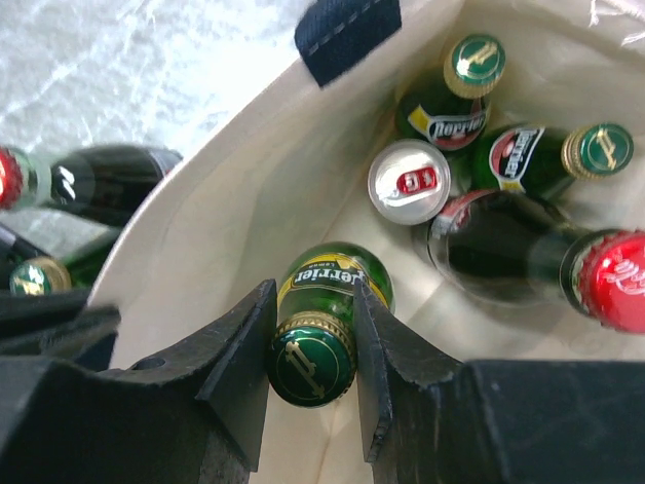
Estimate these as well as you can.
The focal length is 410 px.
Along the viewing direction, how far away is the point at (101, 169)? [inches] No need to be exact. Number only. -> 9
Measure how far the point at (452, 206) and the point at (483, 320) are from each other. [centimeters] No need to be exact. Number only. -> 11
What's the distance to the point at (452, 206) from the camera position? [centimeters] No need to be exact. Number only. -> 24
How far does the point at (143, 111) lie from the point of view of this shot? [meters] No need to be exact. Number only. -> 0.41
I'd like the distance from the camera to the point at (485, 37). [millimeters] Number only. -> 190
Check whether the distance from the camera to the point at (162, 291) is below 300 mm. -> Yes
